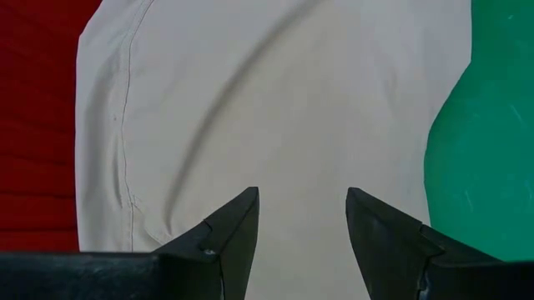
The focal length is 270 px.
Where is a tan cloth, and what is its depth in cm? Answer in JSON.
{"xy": [275, 95], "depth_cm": 24.5}
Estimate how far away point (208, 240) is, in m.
0.063
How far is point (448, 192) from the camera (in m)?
0.213
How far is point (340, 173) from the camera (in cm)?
23.9
